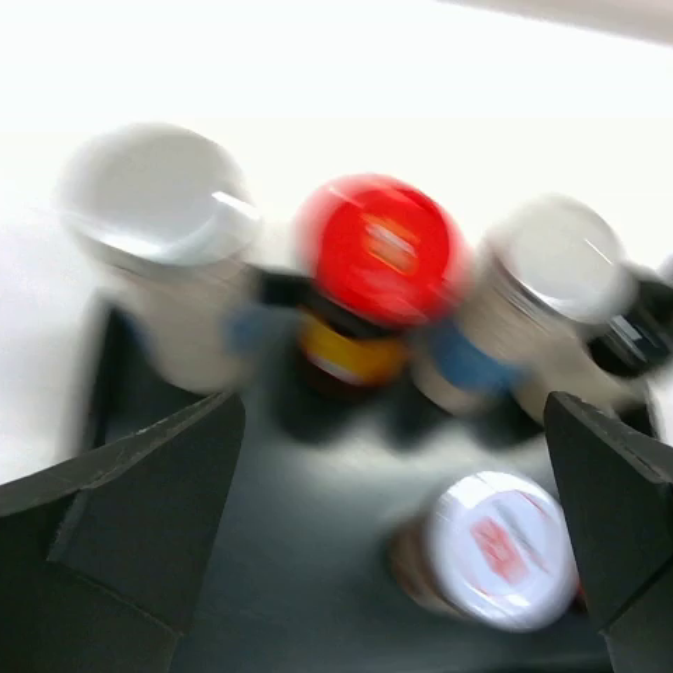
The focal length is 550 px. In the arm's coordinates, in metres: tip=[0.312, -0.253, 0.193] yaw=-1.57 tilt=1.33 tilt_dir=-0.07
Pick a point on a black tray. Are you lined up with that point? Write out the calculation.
Black tray: pixel (299, 595)
Spot straight below the gripper: (314, 507)
Gap right in the image ≈ -0.005 m
Gap up in the image ≈ -0.046 m
Image right, in the arm's axes = (cos(yaw), sin(yaw)) = (cos(-1.57), sin(-1.57)) = (0.001, -1.000)
Image up, in the arm's axes = (-sin(yaw), cos(yaw)) = (1.000, 0.001)
Move = gap right · image right + gap up · image up = -0.005 · (0.001, -1.000) + (-0.046) · (1.000, 0.001) = (-0.046, 0.005) m
Target = tip + move = (0.312, -0.253) + (-0.046, 0.005) = (0.266, -0.248) m
Distance to move = √((-0.046)² + 0.005²) = 0.046 m
Lined up (within 0.02 m)? 0.046 ≥ 0.02, so no
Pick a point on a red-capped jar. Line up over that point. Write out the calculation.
Red-capped jar: pixel (383, 248)
Spot straight below the gripper: (314, 507)
Gap right in the image ≈ 0.006 m
Gap up in the image ≈ 0.082 m
Image right, in the arm's axes = (cos(yaw), sin(yaw)) = (cos(-1.57), sin(-1.57)) = (0.001, -1.000)
Image up, in the arm's axes = (-sin(yaw), cos(yaw)) = (1.000, 0.001)
Move = gap right · image right + gap up · image up = 0.006 · (0.001, -1.000) + 0.082 · (1.000, 0.001) = (0.082, -0.006) m
Target = tip + move = (0.312, -0.253) + (0.082, -0.006) = (0.394, -0.259) m
Distance to move = √(0.082² + (-0.006)²) = 0.082 m
Already lined up (within 0.02 m)? 0.082 ≥ 0.02, so no
